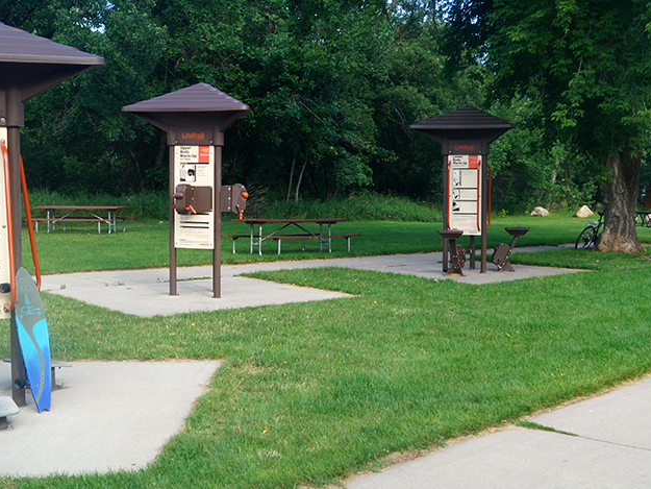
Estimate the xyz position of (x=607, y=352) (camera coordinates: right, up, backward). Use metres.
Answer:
(2.37, -0.91, -6.48)

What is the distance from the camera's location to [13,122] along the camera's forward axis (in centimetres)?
486

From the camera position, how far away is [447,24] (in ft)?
65.9

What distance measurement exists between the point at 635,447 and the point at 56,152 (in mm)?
33030

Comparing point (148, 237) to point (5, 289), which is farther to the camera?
point (148, 237)

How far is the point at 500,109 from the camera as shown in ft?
121

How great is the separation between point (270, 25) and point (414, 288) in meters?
20.9

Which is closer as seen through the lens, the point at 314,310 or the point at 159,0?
the point at 314,310

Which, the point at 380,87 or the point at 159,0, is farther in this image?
the point at 380,87

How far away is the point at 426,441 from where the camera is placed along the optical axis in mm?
4269

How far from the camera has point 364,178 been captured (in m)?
31.8

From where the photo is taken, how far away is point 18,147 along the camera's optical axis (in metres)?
4.93

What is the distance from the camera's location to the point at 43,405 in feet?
15.7

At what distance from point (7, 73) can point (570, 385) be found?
4371mm

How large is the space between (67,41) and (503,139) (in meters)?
21.0

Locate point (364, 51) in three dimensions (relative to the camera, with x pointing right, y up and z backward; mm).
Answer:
(1601, 8067, -31640)

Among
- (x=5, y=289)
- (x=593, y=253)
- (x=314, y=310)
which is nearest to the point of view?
(x=5, y=289)

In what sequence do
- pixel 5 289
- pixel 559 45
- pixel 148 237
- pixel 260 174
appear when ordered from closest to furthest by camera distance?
pixel 5 289 < pixel 559 45 < pixel 148 237 < pixel 260 174

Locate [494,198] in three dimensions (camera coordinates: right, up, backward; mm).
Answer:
(9369, 2553, -42501)

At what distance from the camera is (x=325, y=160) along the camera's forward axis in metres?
33.9

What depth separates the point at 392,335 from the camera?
7.17 meters

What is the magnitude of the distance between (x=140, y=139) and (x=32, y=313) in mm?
28435

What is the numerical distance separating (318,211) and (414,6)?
27.1ft
